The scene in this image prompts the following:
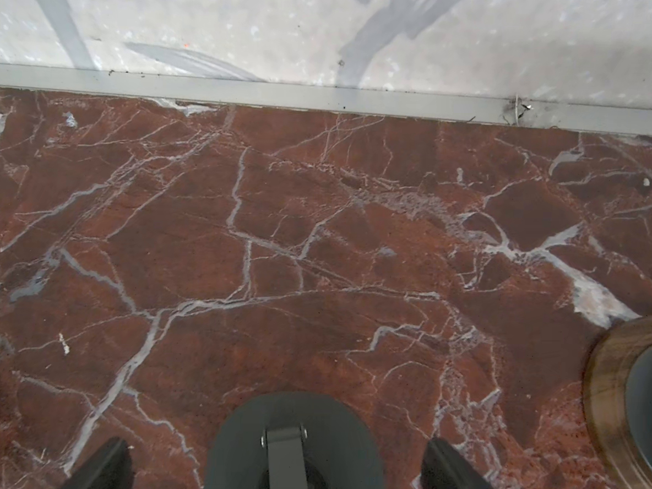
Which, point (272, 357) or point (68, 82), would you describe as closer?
point (272, 357)

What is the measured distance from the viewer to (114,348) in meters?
0.18

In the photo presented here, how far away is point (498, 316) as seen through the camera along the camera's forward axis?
0.20 metres

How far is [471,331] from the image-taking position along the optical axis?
20.1cm

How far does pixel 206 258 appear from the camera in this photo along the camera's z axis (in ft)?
0.67

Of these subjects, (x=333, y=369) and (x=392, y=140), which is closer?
(x=333, y=369)

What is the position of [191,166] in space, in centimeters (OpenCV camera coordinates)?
(-8.6, -4.6, 22.5)

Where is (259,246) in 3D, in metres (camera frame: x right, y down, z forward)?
(-0.039, 0.001, 0.209)

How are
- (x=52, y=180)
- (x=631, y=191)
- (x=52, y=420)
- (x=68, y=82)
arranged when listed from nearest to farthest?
1. (x=52, y=420)
2. (x=52, y=180)
3. (x=631, y=191)
4. (x=68, y=82)

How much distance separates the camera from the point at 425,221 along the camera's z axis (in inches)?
8.75

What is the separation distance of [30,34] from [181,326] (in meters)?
0.24

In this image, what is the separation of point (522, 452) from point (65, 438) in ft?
0.71

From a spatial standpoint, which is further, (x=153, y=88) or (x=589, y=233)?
(x=153, y=88)

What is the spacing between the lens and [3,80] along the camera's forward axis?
0.821ft

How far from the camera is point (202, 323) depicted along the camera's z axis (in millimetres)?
191

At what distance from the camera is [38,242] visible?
0.658ft

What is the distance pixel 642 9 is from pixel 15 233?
0.38m

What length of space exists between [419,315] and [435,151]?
9.7 centimetres

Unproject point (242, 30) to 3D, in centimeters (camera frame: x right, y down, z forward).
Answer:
(-5.7, -13.3, 24.3)

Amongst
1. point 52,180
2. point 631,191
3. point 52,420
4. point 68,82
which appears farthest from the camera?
point 68,82

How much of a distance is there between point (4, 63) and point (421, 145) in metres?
0.33

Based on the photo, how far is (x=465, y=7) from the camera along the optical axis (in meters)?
0.23

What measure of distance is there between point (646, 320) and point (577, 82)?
0.495 ft
